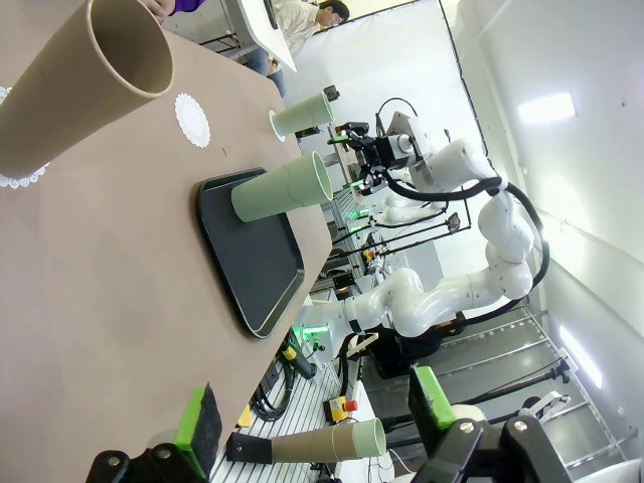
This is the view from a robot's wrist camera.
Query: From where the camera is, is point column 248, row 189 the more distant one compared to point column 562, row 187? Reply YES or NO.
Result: NO
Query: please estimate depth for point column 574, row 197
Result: 260.7 cm
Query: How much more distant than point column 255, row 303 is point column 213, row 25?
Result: 181.9 cm
